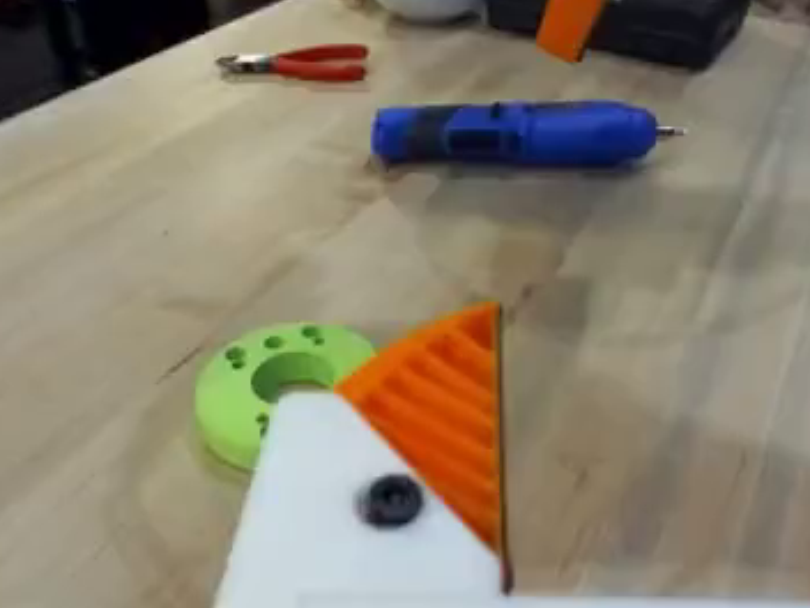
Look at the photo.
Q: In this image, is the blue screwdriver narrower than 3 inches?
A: yes
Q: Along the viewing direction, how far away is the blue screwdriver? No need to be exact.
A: approx. 23 inches
